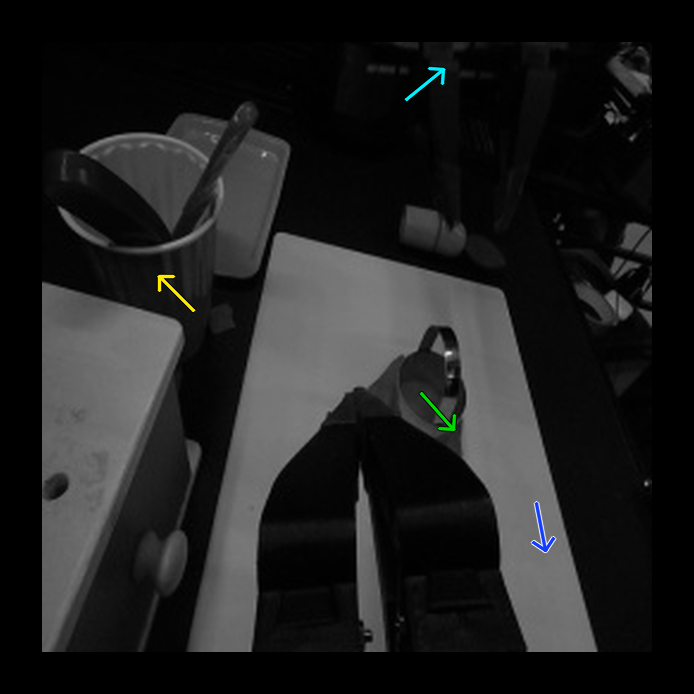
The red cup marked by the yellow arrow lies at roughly 23.1 cm from the camera.
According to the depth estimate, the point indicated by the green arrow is 31.7 cm from the camera.
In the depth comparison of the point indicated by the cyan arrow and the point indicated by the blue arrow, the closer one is the point indicated by the cyan arrow.
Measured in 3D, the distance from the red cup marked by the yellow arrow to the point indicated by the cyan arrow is 20.3 cm.
